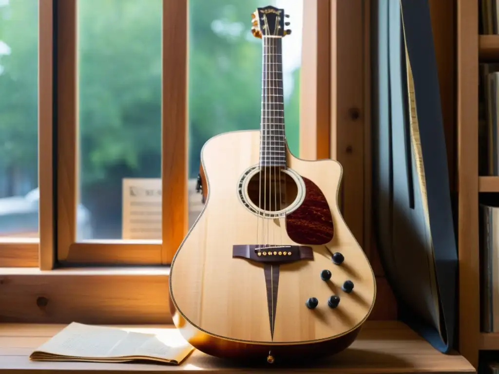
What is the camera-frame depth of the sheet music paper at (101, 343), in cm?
94.0
